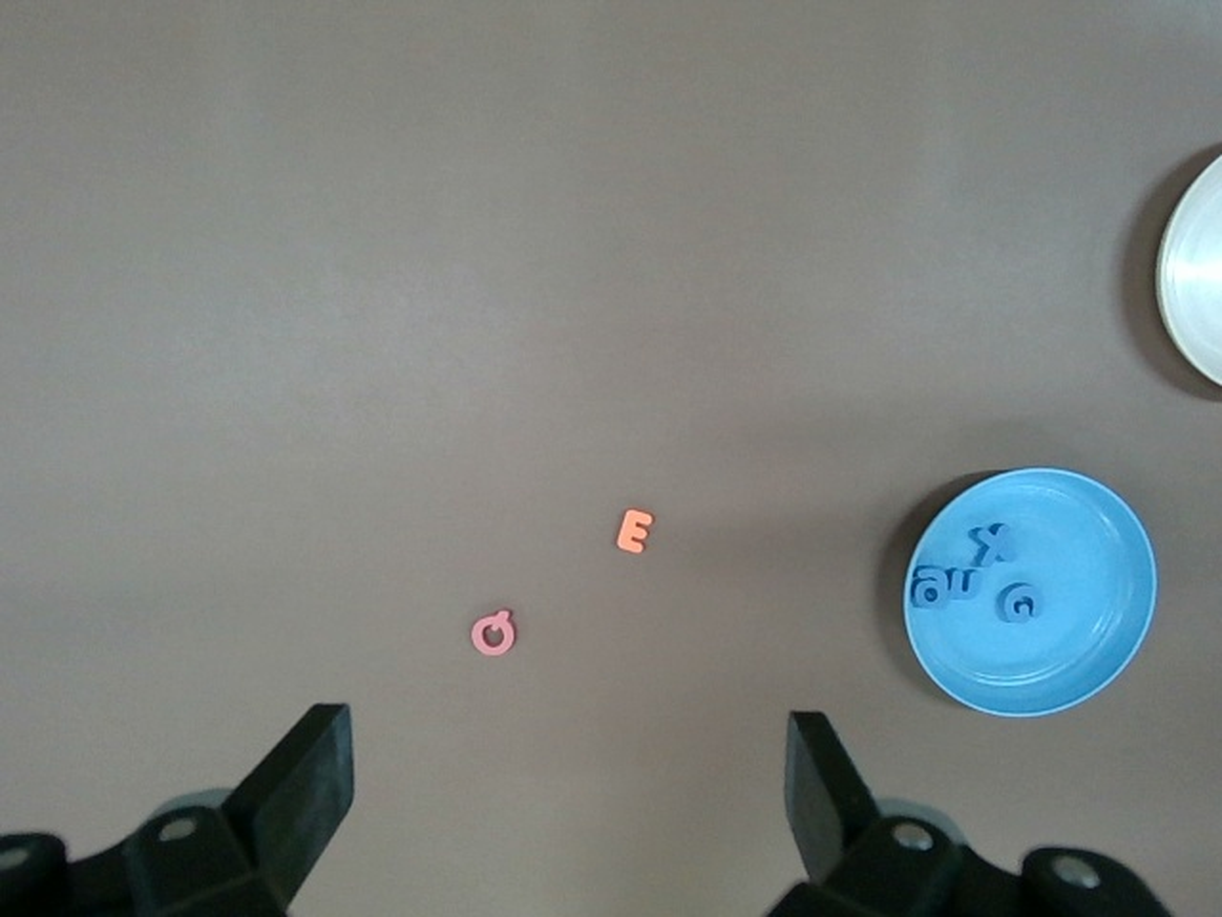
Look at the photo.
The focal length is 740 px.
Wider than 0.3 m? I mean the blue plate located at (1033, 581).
Nope.

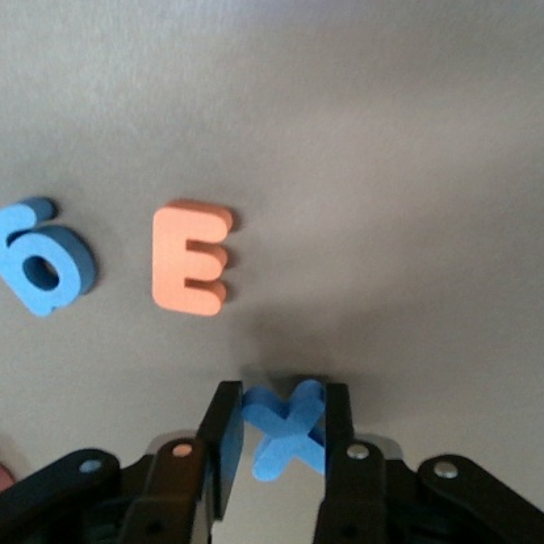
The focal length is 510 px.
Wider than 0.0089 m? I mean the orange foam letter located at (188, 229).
Yep.

